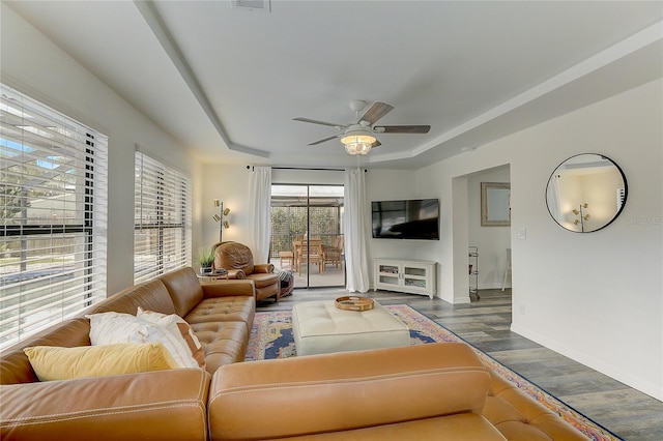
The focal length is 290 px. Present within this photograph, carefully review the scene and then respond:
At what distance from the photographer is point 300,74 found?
93.8 inches

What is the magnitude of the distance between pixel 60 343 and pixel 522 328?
13.6ft

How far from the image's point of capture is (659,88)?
85.7 inches

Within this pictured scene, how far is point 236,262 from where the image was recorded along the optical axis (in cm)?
471

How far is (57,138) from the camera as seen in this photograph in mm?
1897

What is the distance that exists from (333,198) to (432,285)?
2548mm

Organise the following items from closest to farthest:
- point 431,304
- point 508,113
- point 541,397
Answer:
point 541,397 < point 508,113 < point 431,304

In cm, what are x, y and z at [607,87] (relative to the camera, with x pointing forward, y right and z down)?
(232, 224, -108)

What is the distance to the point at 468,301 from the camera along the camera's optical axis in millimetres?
4758

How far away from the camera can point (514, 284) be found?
3.62m

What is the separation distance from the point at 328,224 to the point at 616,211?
434 cm

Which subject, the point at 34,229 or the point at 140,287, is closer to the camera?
the point at 34,229

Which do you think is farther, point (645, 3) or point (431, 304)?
point (431, 304)

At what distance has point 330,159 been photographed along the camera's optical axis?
533 cm

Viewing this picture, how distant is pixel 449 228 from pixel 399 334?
3078 millimetres

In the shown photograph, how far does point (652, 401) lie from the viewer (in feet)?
6.97

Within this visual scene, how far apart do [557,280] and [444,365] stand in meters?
2.92

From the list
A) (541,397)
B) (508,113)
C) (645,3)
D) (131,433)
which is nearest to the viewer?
(131,433)

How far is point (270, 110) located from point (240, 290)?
2134 millimetres

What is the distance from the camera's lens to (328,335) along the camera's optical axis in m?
2.23

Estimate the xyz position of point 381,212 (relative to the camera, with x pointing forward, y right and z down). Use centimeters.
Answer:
(568, 100, -15)

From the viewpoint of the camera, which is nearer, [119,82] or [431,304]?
[119,82]

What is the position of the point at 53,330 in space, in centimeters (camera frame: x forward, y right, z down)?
(137, -134, 53)
